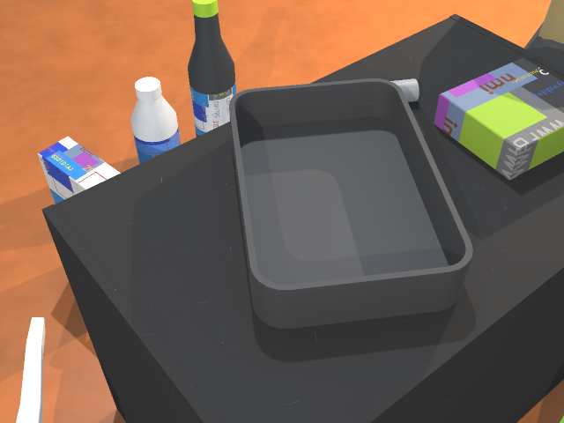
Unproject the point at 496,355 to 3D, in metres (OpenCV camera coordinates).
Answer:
(0.143, 0.096, 0.442)

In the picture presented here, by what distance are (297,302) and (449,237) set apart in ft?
0.359

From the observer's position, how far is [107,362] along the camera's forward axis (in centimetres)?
56.0

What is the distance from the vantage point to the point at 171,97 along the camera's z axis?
3.396 ft

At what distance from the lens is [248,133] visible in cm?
51.7

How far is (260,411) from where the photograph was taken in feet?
1.164

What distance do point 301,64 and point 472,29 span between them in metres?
0.495

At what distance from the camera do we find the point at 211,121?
0.873 meters

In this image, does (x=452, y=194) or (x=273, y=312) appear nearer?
(x=273, y=312)

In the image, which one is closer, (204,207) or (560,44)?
(204,207)

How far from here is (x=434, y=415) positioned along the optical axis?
0.427 meters

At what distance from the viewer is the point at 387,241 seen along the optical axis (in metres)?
0.436

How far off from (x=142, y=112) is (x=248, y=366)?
0.487 m

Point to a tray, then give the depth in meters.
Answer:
[343, 205], 0.460 meters

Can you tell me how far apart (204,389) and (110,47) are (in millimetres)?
900

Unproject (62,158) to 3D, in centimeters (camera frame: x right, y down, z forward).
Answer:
(-22.0, -5.3, 66.4)

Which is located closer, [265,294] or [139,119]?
[265,294]

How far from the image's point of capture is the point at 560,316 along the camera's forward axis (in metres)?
0.502
